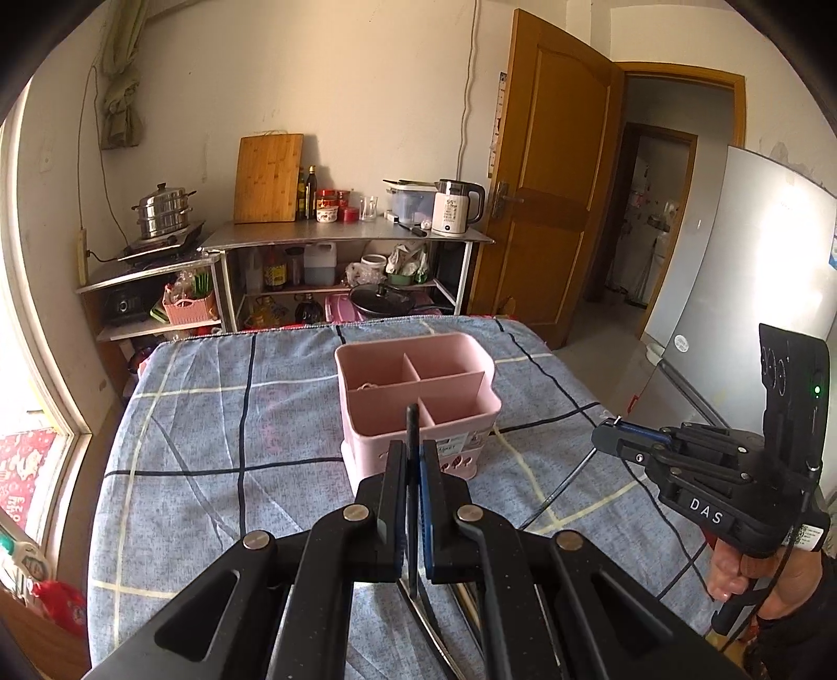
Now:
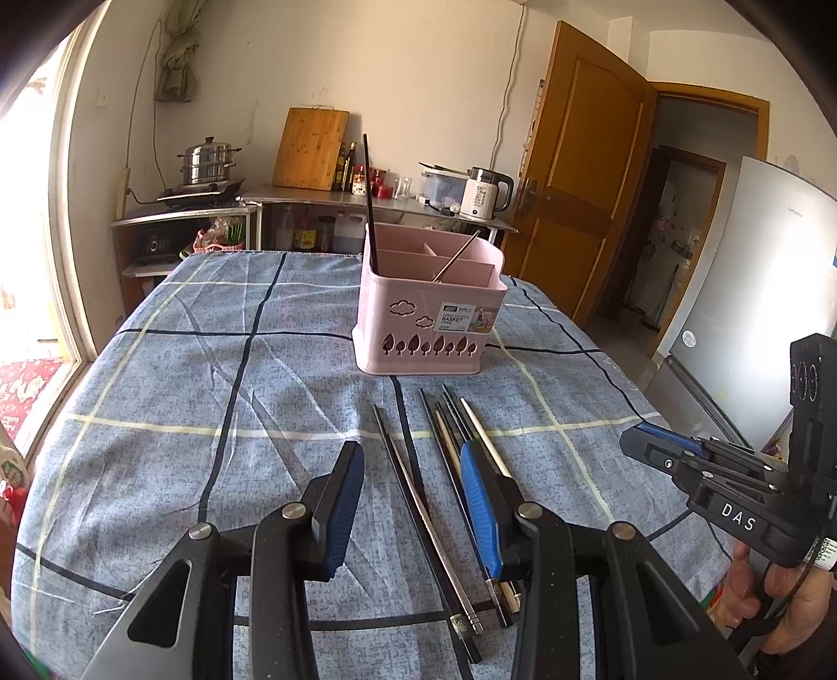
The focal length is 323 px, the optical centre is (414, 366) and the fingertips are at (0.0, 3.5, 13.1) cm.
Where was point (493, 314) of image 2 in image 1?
[486, 432]
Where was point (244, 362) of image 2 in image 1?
[242, 510]
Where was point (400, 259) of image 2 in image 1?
[380, 397]
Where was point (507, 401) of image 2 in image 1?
[506, 507]
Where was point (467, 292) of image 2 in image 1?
[458, 425]
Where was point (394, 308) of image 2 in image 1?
[382, 456]
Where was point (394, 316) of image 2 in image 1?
[384, 461]
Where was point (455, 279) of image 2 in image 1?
[443, 401]
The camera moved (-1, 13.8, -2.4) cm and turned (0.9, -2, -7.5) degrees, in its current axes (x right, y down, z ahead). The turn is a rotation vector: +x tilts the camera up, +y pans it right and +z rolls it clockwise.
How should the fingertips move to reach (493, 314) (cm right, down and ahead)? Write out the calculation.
In image 1: (486, 432)
Lens distortion: small
Without the rotation = (486, 432) rotated by (-0.9, 2, 7.5) degrees = (488, 448)
Disparity in y = 448 - 314 = 134 px
Pixels from centre = 448 - 366 = 82 px
Depth = (focal length * move down - pixels from centre * move ahead) / disparity = (323 * 13.8 - 82 * (-2.4)) / 134 = (4457.4 - (-196.8)) / 134 = 4654.2 / 134 = 34.7 cm
Right of the camera: about 8.7 cm
Down from the camera: about -5.8 cm
Offset = (right, down, depth) - fingertips = (8.7, -5.8, 34.7) - (0.0, 3.5, 13.1) = (8.7, -9.3, 21.6) cm
If I closed now, would that point be between the fingertips? no
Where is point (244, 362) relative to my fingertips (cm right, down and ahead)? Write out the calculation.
In image 1: (242, 510)
Lens distortion: too large to triangulate
Depth by eye: about 31.0 cm
Right of the camera: about -18.2 cm
Down from the camera: about -0.4 cm
Offset = (right, down, depth) - fingertips = (-18.2, -0.4, 31.0) - (0.0, 3.5, 13.1) = (-18.2, -3.9, 17.9) cm
If I closed now, would that point be between the fingertips? no
